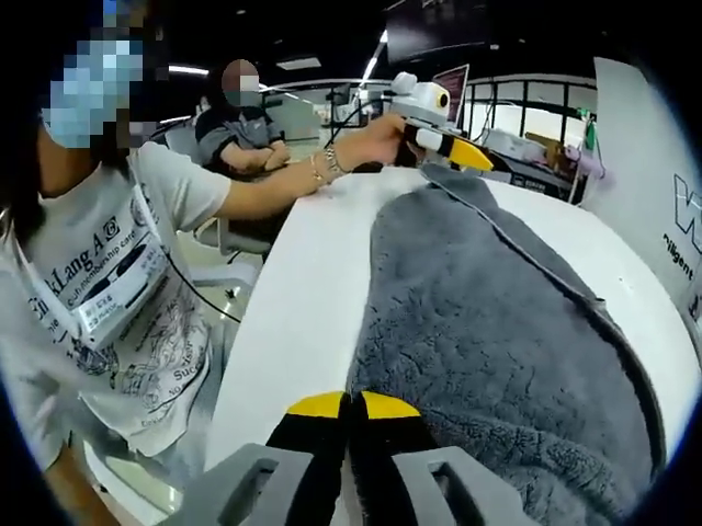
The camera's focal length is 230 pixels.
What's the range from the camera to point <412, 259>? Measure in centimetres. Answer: around 19.7 cm
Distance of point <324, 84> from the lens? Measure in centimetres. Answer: around 457.5 cm
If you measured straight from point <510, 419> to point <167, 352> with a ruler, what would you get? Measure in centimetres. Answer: around 39.5 cm
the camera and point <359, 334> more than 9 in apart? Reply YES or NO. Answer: NO
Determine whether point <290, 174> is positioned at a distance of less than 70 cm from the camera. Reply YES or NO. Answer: YES
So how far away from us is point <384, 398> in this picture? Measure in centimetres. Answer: around 9.8 cm
